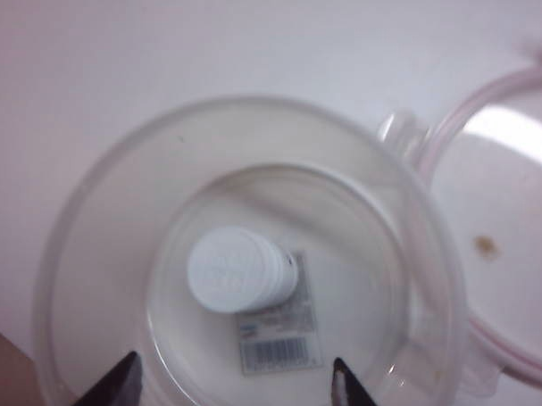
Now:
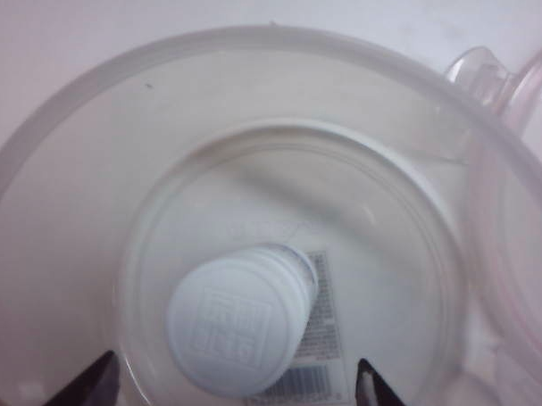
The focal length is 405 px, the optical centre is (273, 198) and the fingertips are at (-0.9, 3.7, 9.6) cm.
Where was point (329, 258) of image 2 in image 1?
[307, 255]
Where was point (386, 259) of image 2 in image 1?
[348, 255]
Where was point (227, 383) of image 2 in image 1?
[224, 303]
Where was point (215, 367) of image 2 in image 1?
[217, 294]
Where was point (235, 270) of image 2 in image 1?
[232, 233]
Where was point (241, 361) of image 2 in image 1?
[233, 289]
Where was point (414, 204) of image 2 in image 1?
[368, 217]
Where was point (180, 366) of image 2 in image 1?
[195, 297]
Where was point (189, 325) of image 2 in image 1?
[202, 269]
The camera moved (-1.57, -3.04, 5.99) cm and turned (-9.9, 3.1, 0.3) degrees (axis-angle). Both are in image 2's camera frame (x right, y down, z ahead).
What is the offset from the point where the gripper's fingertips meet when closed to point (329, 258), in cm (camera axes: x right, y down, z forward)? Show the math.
In image 1: (307, 255)
Lens distortion: small
Corrected for the turn = (307, 255) rotated by (9.9, -3.1, -0.3) degrees = (285, 184)
Parallax in y = 184 - 258 = -74 px
Pixels from centre = 184 - 198 = -14 px
Depth = (focal length * move down - pixels from centre * move ahead) / parallax = (405 * (-3.04) - (-14) * 5.99) / (-74) = (-1231.2 - (-83.86)) / (-74) = -1147.34 / (-74) = 15.5 cm
Right of the camera = (x - centre x) * depth / focal length = (329 - 273) * 15.5 / 405 = 2.1 cm
Down from the camera = (y - centre y) * depth / focal length = (258 - 198) * 15.5 / 405 = 2.3 cm
From the fingertips = (right, down, depth) - fingertips = (2.1, 2.3, 15.5) - (-0.9, 3.7, 9.6) = (3.0, -1.4, 5.9) cm
Is that point where the fingertips would close? no
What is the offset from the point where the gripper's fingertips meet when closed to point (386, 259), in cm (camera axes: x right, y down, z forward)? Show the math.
In image 1: (348, 255)
Lens distortion: small
Corrected for the turn = (348, 255) rotated by (9.9, -3.1, -0.3) degrees = (325, 184)
Parallax in y = 184 - 259 = -75 px
Pixels from centre = 184 - 198 = -14 px
Depth = (focal length * move down - pixels from centre * move ahead) / parallax = (405 * (-3.04) - (-14) * 5.99) / (-75) = (-1231.2 - (-83.86)) / (-75) = -1147.34 / (-75) = 15.3 cm
Right of the camera = (x - centre x) * depth / focal length = (386 - 273) * 15.3 / 405 = 4.3 cm
Down from the camera = (y - centre y) * depth / focal length = (259 - 198) * 15.3 / 405 = 2.3 cm
From the fingertips = (right, down, depth) - fingertips = (4.3, 2.3, 15.3) - (-0.9, 3.7, 9.6) = (5.2, -1.4, 5.7) cm
Is that point where the fingertips would close? no
